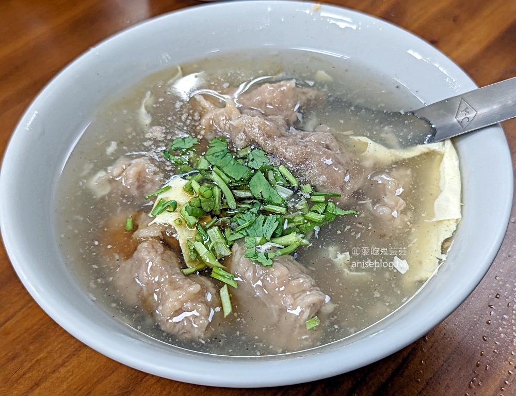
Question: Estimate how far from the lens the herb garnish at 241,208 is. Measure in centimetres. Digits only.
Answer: 19.5

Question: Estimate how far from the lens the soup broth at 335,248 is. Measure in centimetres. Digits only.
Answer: 19.6

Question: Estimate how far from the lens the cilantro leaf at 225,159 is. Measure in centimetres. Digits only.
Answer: 20.6

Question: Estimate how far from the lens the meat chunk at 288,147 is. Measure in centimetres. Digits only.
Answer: 20.7

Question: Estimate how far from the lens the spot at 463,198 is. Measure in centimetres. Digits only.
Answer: 19.6

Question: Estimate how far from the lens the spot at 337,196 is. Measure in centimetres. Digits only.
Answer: 20.2

